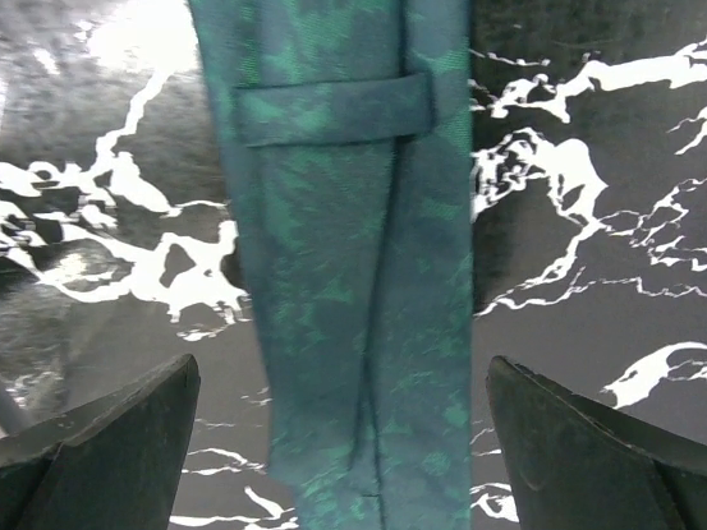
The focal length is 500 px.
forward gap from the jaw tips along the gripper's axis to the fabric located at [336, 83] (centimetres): 2.7
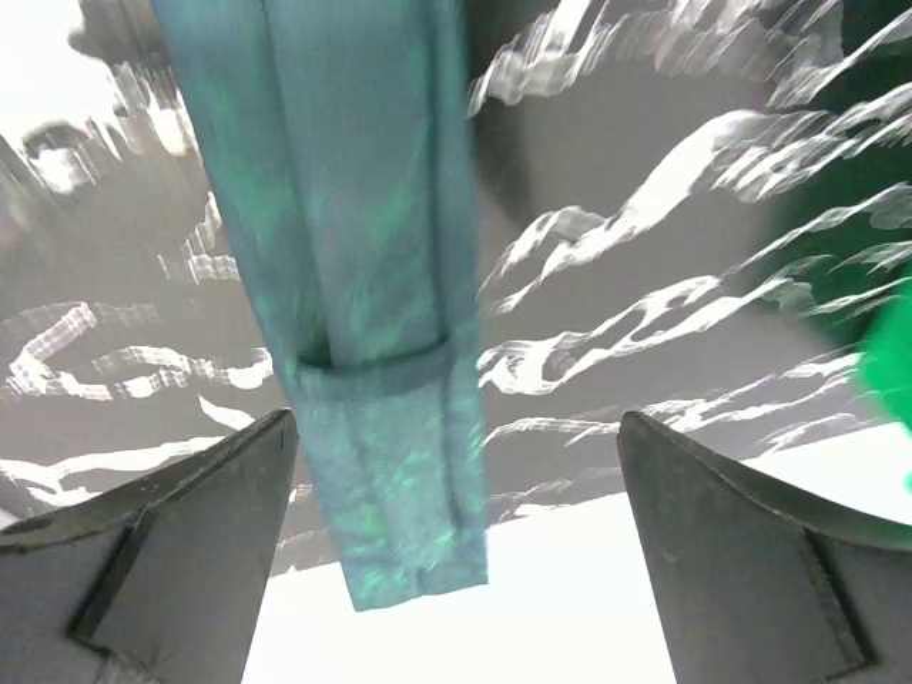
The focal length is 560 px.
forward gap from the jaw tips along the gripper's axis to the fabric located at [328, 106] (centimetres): 3.9
